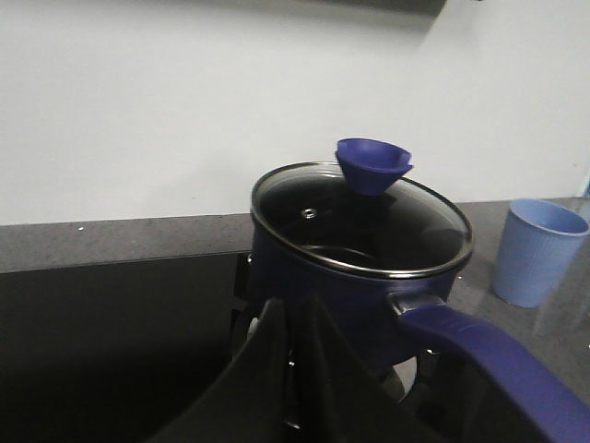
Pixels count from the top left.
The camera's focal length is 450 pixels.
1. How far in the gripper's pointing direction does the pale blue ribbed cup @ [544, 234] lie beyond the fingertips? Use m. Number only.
0.314
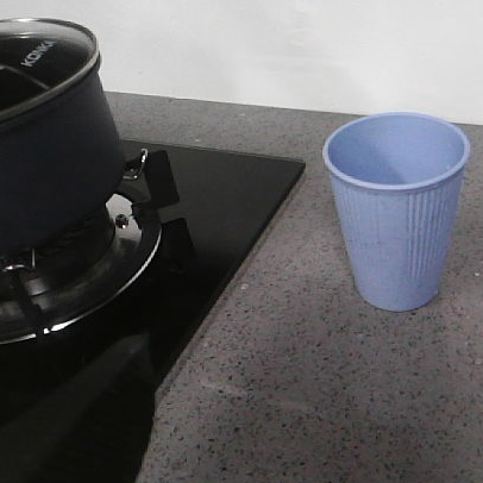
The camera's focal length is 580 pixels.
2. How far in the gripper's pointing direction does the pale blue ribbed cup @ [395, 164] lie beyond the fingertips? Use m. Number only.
0.262
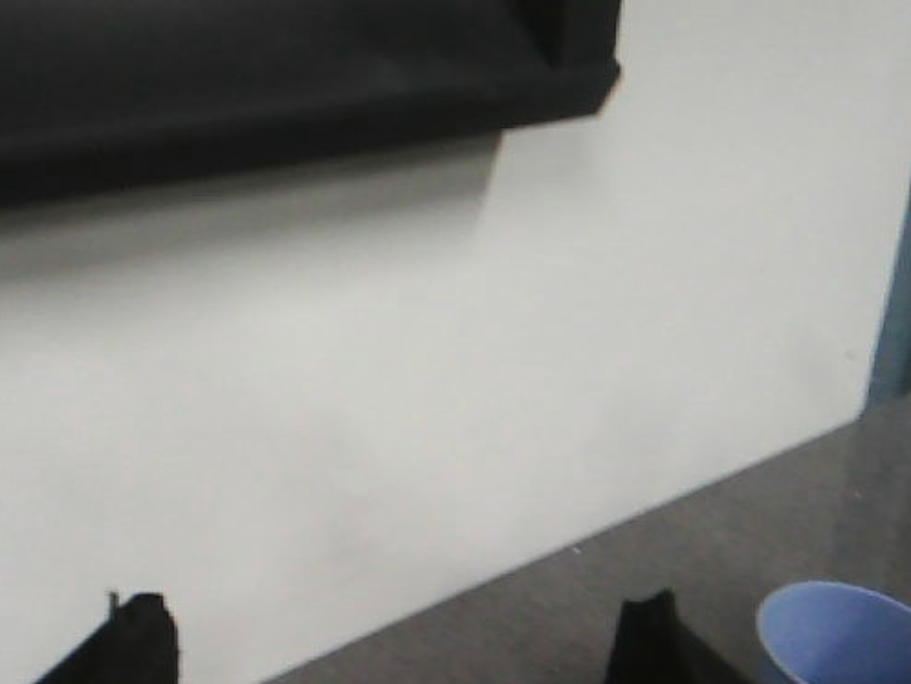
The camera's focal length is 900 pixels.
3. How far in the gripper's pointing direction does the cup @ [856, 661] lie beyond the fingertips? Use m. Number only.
0.258
